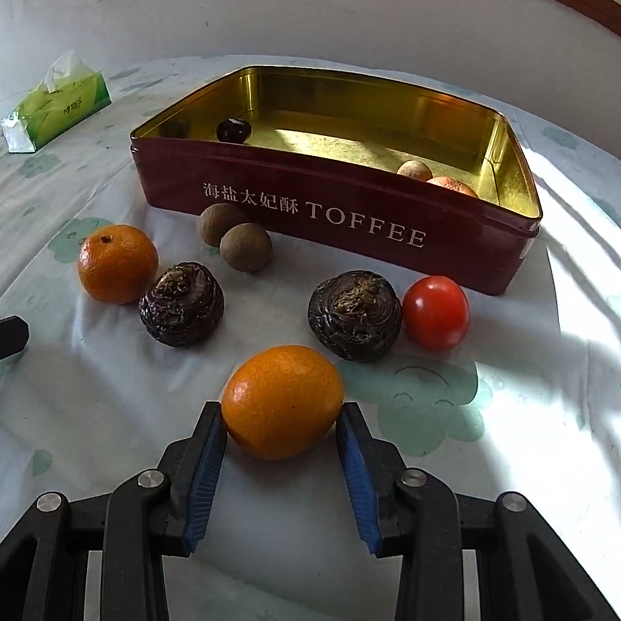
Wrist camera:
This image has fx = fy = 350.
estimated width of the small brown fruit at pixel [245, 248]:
2.4 centimeters
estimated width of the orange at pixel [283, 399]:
3.9 centimeters
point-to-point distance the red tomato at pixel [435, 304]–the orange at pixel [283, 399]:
7.1 centimeters
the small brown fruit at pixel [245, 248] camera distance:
15.9 centimeters
